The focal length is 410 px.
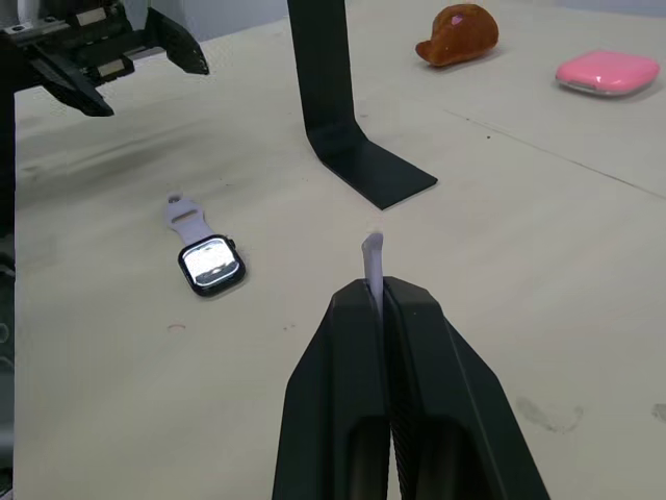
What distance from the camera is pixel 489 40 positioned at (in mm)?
511

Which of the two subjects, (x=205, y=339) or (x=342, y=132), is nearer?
(x=205, y=339)

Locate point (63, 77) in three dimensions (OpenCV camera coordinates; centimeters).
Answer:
(-19.1, -12.2, 28.8)

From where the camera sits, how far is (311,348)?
2.96 inches

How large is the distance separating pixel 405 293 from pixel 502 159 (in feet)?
0.97

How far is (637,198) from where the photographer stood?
0.28 meters

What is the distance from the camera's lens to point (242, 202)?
329 mm

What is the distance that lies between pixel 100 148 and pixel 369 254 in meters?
0.44

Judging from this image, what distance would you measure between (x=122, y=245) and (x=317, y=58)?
21.1 cm

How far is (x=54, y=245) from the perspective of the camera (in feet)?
1.03

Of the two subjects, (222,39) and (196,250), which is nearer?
(196,250)

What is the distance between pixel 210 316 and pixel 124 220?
14.1 cm

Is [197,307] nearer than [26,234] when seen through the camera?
Yes

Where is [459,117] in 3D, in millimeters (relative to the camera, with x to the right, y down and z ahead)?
(126, -131, 405)

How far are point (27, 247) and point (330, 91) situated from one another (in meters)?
0.27

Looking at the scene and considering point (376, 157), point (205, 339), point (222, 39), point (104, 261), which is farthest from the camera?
point (222, 39)

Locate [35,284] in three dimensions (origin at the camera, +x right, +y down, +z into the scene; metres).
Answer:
(-0.207, 0.025, 0.283)

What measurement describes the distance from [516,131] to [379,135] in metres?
0.12

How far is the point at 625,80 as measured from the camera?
387 millimetres

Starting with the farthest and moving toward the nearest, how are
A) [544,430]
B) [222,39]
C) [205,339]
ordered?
[222,39]
[205,339]
[544,430]

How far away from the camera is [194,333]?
236mm

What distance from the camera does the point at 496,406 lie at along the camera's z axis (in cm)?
6.2

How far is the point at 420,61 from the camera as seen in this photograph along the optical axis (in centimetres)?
53.1
